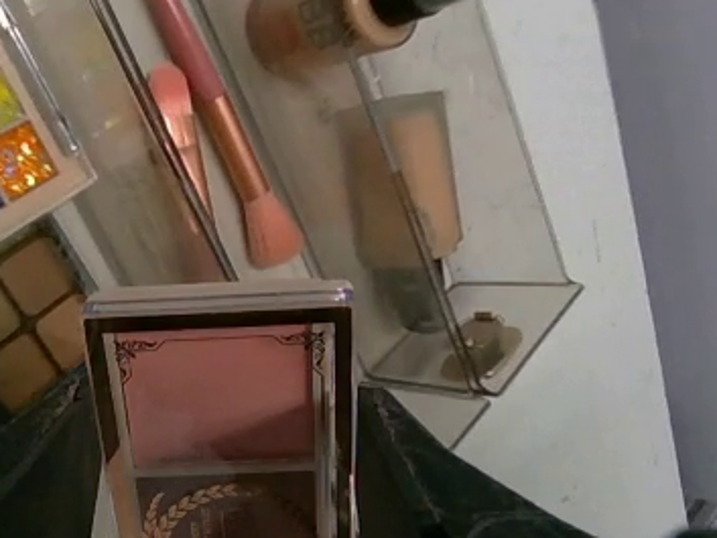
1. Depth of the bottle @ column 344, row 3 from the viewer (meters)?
Around 0.277 meters
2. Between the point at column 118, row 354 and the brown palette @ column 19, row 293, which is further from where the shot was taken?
The brown palette @ column 19, row 293
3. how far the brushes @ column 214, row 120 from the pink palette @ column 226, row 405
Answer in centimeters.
Around 16.6 centimeters
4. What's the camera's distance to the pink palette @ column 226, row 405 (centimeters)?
Around 13.9 centimeters
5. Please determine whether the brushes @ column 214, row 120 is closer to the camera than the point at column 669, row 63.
Yes
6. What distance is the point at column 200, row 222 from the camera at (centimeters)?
Around 22.0 centimeters
